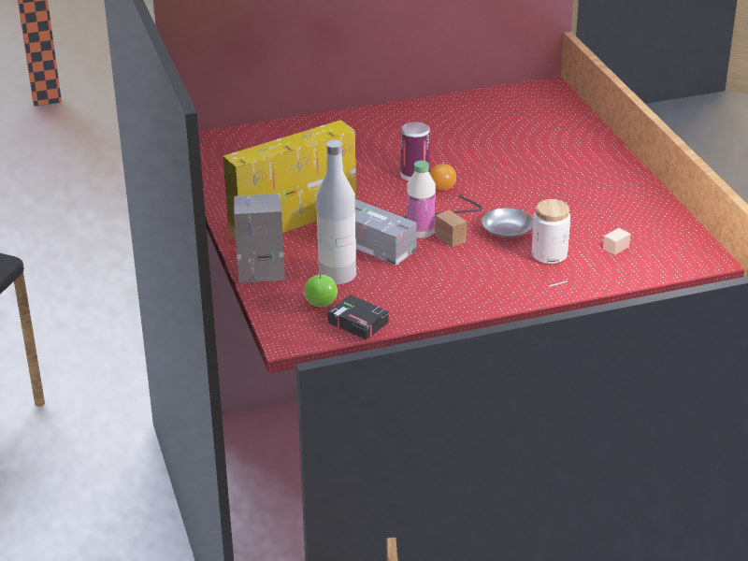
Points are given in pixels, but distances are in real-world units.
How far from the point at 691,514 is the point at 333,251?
882 mm

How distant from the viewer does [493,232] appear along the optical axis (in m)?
3.16

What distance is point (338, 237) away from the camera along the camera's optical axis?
9.780 ft

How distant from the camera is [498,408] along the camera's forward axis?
2.68 m

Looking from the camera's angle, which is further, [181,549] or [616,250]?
[181,549]

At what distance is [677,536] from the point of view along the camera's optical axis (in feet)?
9.89

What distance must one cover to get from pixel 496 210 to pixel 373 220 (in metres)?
0.29

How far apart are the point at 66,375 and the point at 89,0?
2643 mm

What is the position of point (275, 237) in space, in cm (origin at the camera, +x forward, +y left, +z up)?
(299.6, 19.6, 8.6)

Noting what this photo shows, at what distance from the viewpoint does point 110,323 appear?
4.43 meters

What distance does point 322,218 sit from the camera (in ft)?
9.74

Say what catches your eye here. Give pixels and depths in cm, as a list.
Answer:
- box [288, 172]: 313.7 cm

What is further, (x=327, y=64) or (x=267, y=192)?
(x=327, y=64)

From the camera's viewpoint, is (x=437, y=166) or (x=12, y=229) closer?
(x=437, y=166)

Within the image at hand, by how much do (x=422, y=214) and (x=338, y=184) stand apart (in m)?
0.28

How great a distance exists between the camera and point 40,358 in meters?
4.29

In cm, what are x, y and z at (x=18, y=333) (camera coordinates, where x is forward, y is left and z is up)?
(439.4, 103.7, -15.4)

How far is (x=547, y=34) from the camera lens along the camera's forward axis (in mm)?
3741
